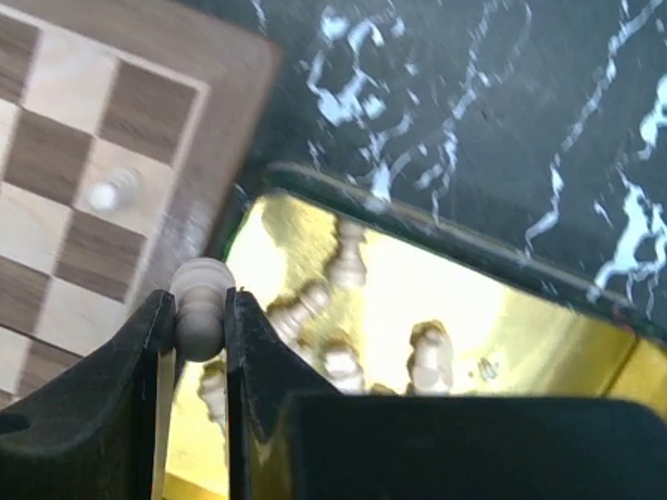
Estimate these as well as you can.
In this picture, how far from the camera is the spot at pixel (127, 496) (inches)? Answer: The depth is 2.9 in.
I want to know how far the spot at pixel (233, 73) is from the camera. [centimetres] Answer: It's roughly 22.6 cm from the lens.
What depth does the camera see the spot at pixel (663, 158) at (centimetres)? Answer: Depth: 26.8 cm.
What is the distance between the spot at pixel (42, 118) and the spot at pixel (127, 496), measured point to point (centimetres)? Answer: Roughly 19.1 cm.
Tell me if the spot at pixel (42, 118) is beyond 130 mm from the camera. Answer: Yes.
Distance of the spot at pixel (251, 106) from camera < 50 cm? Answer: Yes.
